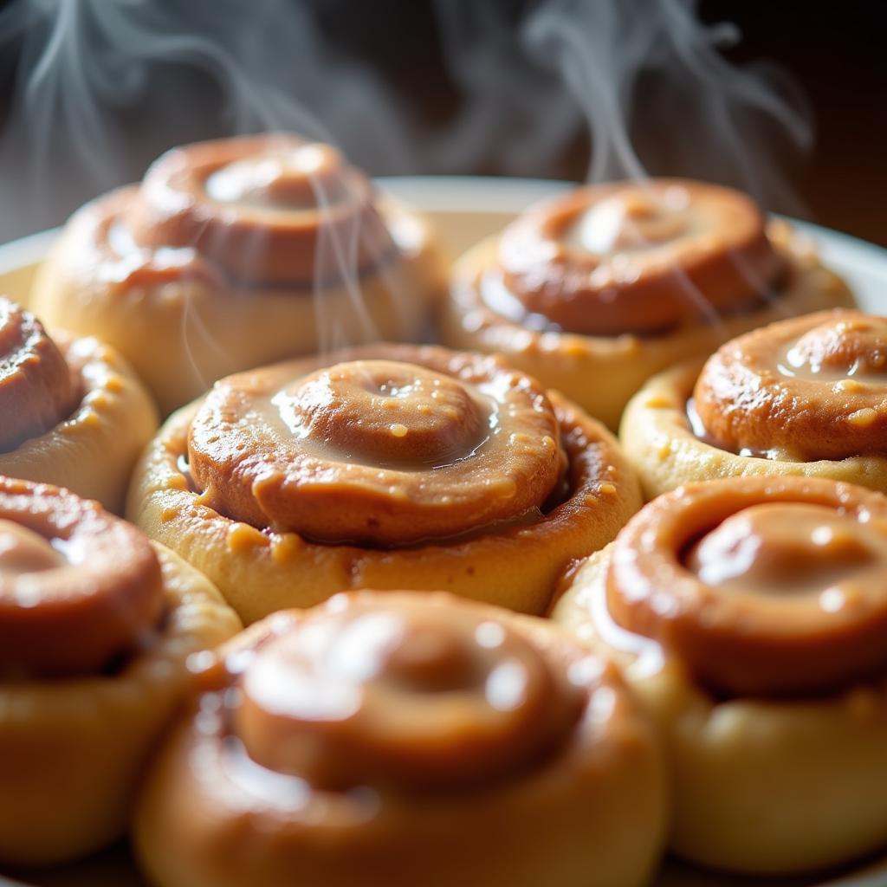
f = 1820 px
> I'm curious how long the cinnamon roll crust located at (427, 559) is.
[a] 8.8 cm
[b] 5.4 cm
[a] 8.8 cm
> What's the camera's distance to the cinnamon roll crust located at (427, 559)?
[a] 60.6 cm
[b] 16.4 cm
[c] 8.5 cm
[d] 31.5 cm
[d] 31.5 cm
